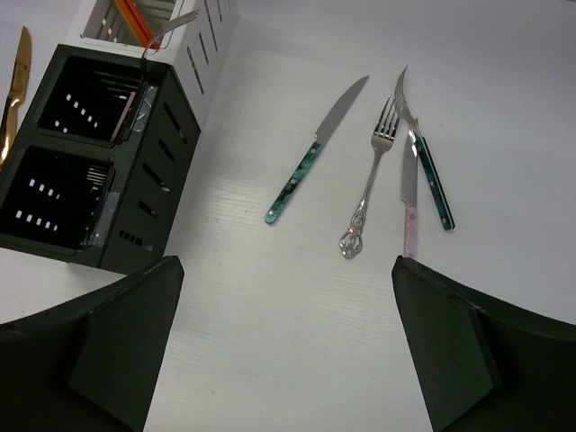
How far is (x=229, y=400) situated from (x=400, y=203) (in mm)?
284

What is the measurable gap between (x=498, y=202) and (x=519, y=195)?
2.8 centimetres

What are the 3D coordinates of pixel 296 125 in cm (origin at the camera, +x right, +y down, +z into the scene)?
(1.5, -11.0, 44.0)

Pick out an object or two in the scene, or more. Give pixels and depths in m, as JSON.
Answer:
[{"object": "teal-handled fork", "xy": [427, 171], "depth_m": 0.417}, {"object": "teal-handled knife", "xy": [309, 161], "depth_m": 0.421}, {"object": "pink-handled knife", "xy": [409, 202], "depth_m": 0.412}, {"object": "silver fork", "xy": [369, 189], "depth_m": 0.418}, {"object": "black bins", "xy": [158, 171], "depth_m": 0.339}]

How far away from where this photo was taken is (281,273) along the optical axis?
0.39 meters

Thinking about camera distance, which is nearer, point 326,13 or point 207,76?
point 207,76

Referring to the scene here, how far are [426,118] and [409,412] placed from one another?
0.34m

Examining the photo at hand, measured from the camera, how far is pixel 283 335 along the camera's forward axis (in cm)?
37.5

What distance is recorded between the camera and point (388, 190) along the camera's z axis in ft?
1.37

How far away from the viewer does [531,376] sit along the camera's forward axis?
64 millimetres

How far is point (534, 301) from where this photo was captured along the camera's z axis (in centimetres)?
38.4

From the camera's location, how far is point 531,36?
0.48 meters

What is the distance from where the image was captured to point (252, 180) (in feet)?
1.38

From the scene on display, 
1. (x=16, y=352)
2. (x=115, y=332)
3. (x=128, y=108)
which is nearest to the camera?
(x=16, y=352)

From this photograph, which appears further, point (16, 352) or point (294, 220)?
point (294, 220)

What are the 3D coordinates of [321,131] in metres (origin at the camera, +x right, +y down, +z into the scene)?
(0.045, -0.102, 0.437)

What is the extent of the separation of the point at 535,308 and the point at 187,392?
382mm

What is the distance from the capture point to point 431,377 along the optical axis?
10.9 cm
